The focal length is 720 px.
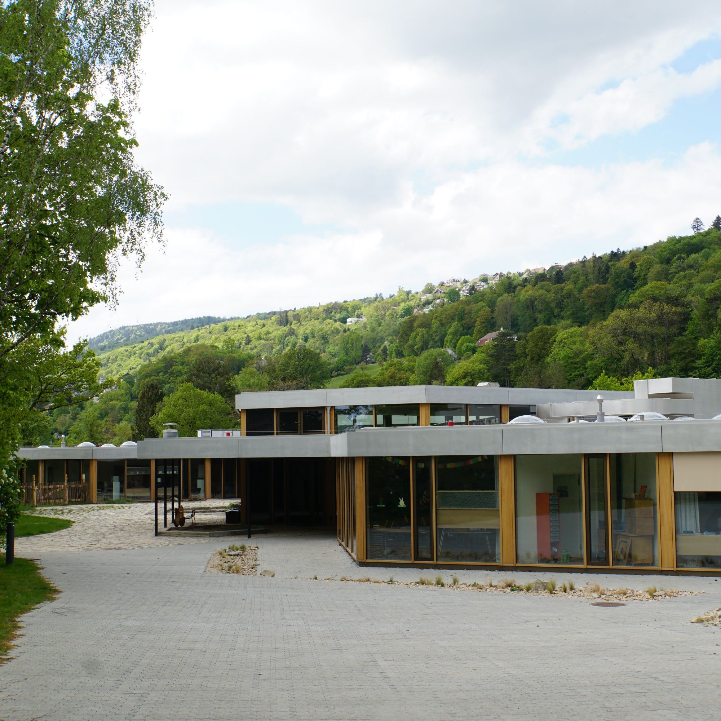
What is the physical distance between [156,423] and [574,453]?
181 feet

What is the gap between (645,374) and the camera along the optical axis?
3031 inches

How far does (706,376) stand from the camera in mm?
74312

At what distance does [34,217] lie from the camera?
39.9 ft

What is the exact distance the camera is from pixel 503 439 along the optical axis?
53.7ft

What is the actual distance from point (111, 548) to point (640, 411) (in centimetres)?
2178

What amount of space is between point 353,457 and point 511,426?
151 inches

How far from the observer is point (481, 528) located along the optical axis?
53.5 feet

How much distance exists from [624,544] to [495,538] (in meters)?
2.76

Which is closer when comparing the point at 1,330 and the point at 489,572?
the point at 1,330

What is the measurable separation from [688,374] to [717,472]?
67816mm

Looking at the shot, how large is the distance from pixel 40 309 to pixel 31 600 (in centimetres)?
503

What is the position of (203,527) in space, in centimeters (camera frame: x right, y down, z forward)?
(-575, 613, 2642)

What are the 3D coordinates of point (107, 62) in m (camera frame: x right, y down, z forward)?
(-5.33, -6.27, 15.18)

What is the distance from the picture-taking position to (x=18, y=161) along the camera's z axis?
38.8 feet

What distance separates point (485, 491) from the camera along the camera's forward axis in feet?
53.9

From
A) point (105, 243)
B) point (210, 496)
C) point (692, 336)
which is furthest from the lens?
point (692, 336)

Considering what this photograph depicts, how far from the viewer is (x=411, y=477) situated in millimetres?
16734

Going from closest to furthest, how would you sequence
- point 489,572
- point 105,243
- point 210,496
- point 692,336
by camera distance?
point 105,243, point 489,572, point 210,496, point 692,336

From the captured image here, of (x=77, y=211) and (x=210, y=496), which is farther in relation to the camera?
(x=210, y=496)

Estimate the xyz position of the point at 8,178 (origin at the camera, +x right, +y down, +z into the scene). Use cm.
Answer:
(-576, -297, 1180)

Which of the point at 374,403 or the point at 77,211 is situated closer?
the point at 77,211

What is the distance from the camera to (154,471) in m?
35.1
